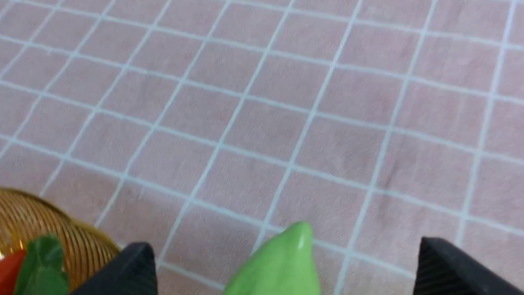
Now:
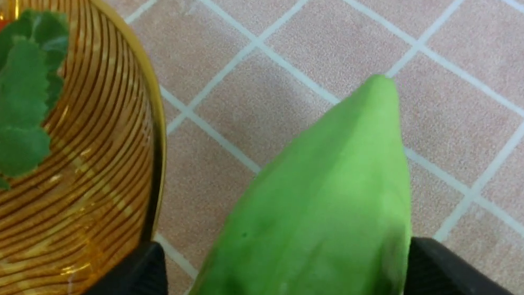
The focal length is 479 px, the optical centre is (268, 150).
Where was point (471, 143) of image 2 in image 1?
[339, 218]
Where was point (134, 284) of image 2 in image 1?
on the gripper
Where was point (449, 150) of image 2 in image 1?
[327, 228]
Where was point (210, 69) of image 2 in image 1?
[166, 229]
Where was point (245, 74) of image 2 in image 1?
[189, 223]
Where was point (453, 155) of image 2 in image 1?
[331, 230]
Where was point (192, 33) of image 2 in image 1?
[147, 209]
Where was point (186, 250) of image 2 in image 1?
out of view
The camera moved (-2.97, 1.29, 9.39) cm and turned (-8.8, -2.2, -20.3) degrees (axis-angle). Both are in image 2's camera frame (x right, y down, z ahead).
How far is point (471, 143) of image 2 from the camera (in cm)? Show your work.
Same point in image 1: (339, 218)
Lens distortion: small
Without the rotation = (339, 218) rotated by (8.8, 2.2, 20.3) degrees = (341, 169)
Parallax in x = 341 - 471 = -130 px
Pixels from centre = 341 - 268 = 73 px
Depth = (focal length * move right - pixels from centre * move ahead) / parallax = (479 * (-2.97) - 73 * 9.39) / (-130) = (-1422.63 - 685.47) / (-130) = -2108.1 / (-130) = 16.2 cm
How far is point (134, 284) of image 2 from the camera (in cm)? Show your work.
Same point in image 1: it moves with the camera, so can't triangulate
Depth: about 9.5 cm
